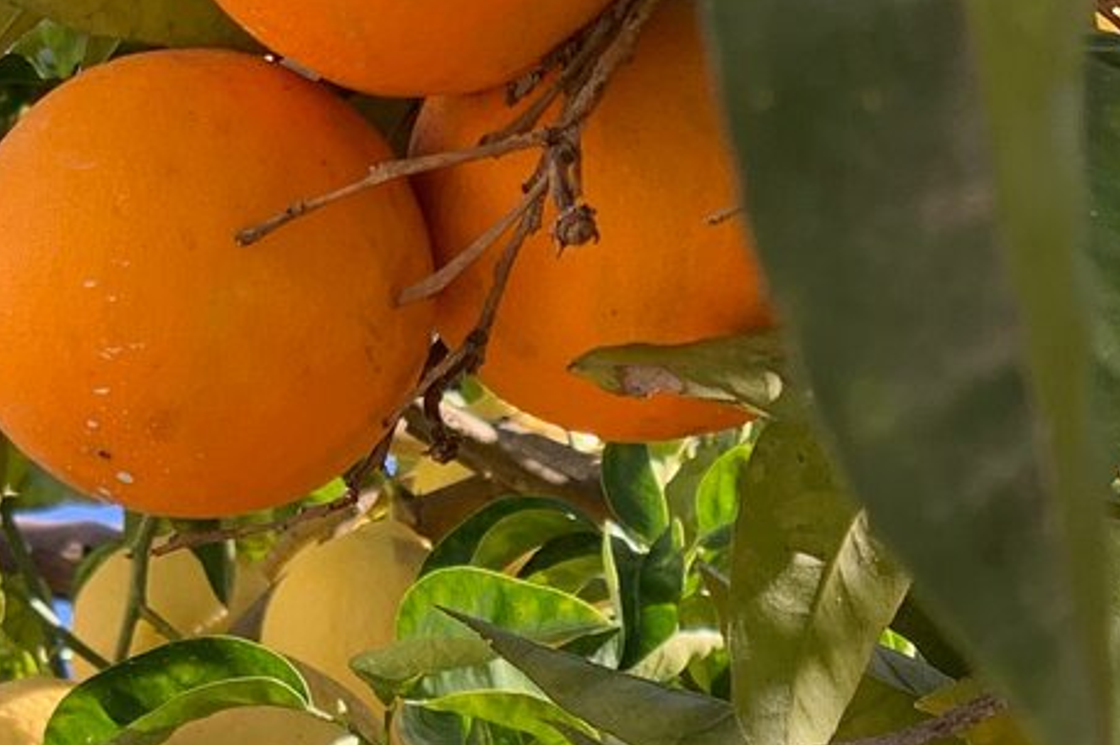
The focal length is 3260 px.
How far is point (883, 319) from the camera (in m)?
0.343
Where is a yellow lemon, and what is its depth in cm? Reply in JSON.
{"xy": [344, 601], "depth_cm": 83.0}
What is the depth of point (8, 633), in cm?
93.4
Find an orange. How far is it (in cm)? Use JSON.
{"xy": [177, 287], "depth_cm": 55.5}
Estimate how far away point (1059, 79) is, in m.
0.337
